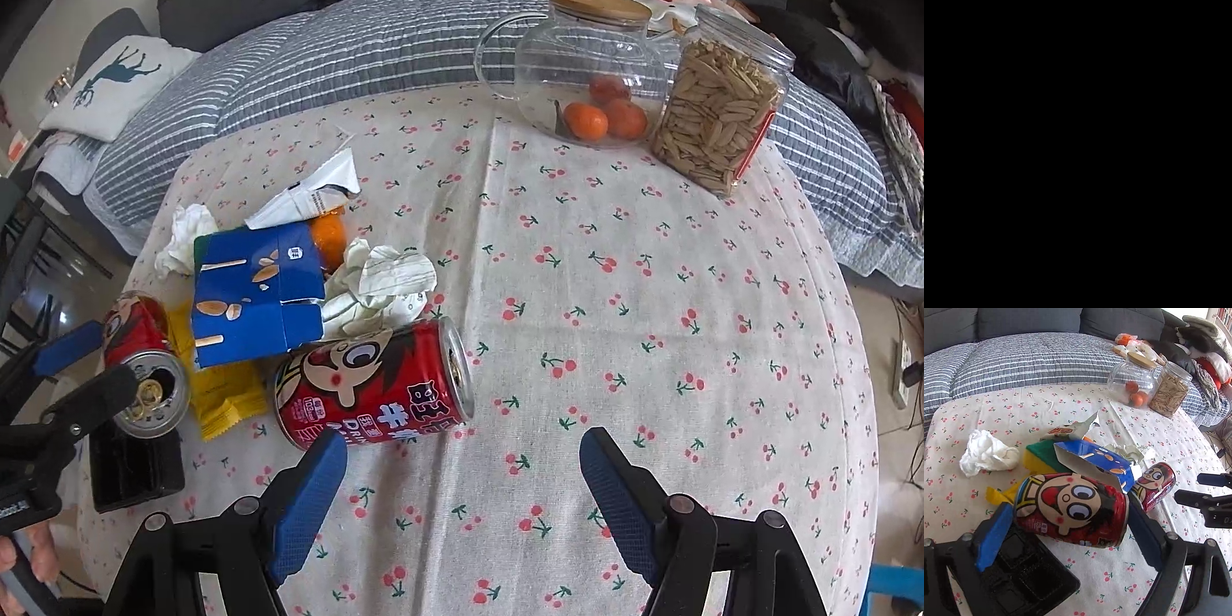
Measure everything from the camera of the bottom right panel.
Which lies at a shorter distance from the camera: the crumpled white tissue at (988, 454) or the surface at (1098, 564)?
Should be the surface at (1098, 564).

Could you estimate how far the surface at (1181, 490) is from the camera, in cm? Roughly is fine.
It's about 17 centimeters away.

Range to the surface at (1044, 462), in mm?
Approximately 186 millimeters.

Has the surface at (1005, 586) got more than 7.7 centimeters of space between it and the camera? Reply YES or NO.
YES.

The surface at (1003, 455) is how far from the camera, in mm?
It's roughly 224 millimeters from the lens.

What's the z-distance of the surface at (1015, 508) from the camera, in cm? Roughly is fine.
It's roughly 11 centimeters from the lens.

